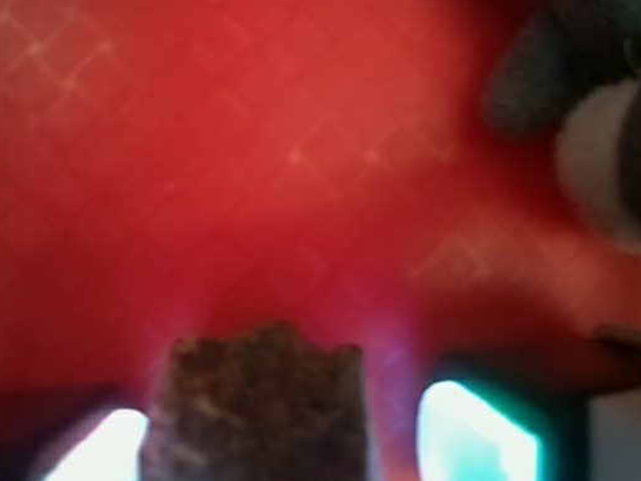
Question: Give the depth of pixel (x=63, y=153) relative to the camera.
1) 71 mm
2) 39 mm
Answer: 1

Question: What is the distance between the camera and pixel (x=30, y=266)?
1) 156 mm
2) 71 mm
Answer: 2

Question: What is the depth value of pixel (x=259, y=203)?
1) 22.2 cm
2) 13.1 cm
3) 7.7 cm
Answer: 3

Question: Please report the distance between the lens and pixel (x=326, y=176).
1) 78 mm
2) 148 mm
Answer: 1

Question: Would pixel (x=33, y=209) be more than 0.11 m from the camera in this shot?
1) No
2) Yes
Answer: 1

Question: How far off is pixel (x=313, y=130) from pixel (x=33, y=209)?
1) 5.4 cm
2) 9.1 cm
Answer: 1

